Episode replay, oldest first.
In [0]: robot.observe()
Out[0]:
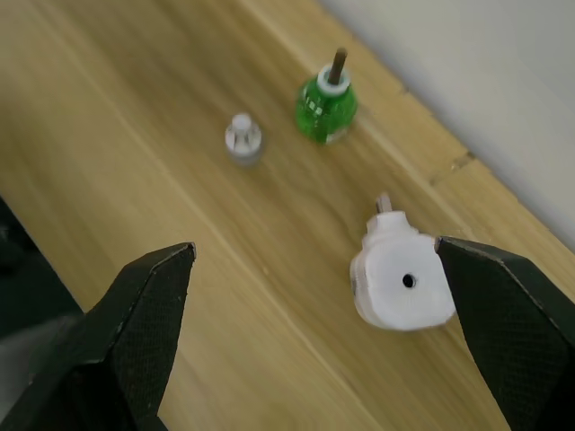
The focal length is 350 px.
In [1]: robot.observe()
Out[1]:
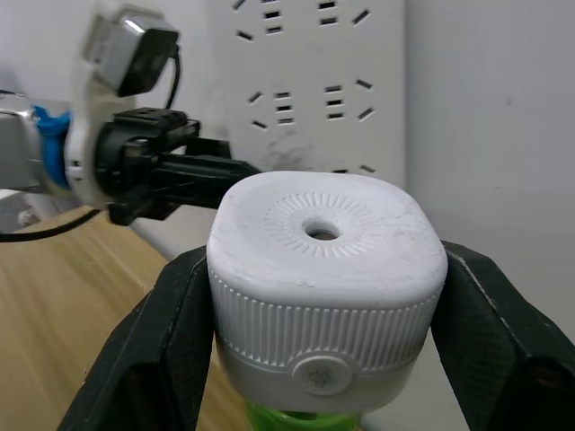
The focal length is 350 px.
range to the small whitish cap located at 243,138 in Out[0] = 24.6 cm
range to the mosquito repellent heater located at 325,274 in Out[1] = 7.1 cm
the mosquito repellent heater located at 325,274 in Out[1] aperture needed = 4.9 cm
